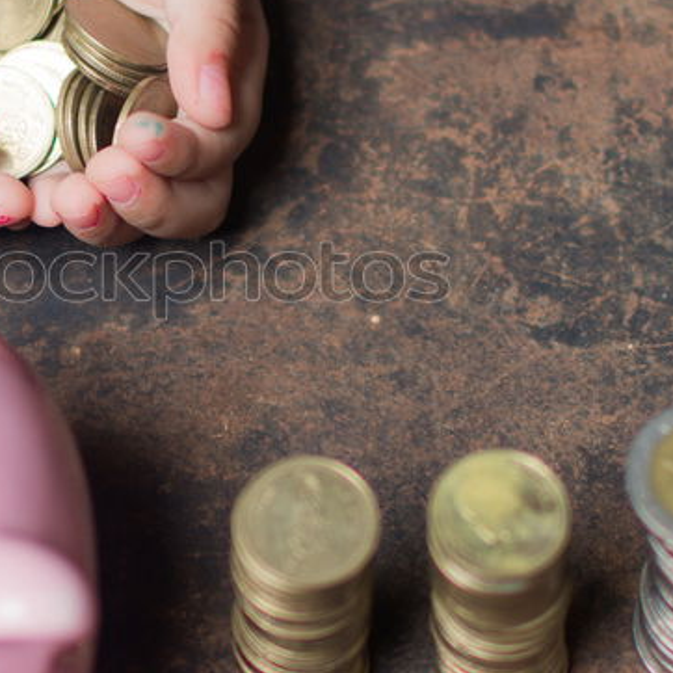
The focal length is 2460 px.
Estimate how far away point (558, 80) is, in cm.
46.3
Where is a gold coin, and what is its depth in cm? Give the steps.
Location: (499, 515)
Edge pixels: (430, 508), (569, 521)
Apparent size = √((569 - 430)² + (521 - 508)²) = 140 px
Actual size ≈ 2.1 cm
Distance = focal length × actual size / apparent size = 2460 × 2.1 / 140 = 36.9 cm
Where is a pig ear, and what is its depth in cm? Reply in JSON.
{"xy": [0, 599], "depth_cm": 34.7}
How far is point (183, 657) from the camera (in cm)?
41.3
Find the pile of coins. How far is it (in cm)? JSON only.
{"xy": [12, 49], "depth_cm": 46.3}
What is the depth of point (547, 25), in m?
0.469
